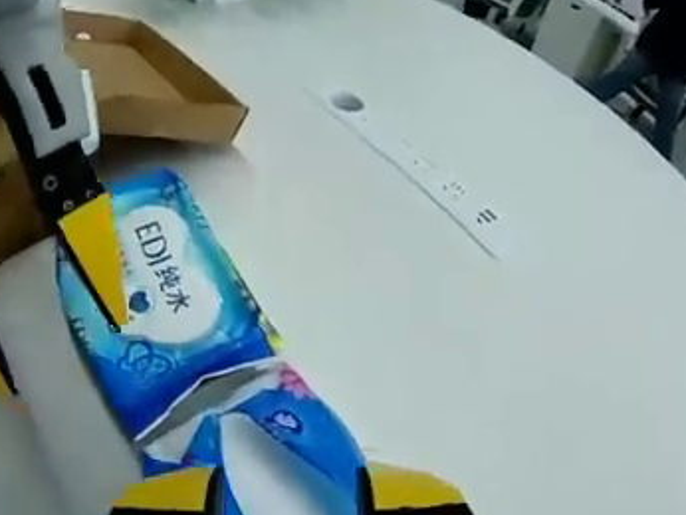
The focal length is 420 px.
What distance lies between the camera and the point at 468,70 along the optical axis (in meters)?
0.620

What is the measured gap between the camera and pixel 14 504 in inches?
6.46

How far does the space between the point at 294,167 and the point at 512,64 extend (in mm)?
566

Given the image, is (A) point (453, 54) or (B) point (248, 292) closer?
(B) point (248, 292)

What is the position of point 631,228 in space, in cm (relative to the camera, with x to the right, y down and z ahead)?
(37.7, -4.3, 44.7)

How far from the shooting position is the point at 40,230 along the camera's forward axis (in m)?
0.282

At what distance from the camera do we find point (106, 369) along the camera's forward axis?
20.8 centimetres

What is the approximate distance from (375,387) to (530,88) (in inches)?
24.28

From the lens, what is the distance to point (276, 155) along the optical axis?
0.395m

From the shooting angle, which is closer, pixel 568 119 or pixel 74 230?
pixel 74 230

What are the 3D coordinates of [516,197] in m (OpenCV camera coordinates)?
(0.190, -0.067, 0.424)

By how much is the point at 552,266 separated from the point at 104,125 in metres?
0.407

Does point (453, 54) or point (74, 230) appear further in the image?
point (453, 54)

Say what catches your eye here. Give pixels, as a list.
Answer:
- open box [119, 88]

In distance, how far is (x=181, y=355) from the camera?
0.732 feet

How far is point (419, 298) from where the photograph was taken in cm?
31.8

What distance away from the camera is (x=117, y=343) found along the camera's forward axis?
0.220m

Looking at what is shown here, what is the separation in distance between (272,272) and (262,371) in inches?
3.98
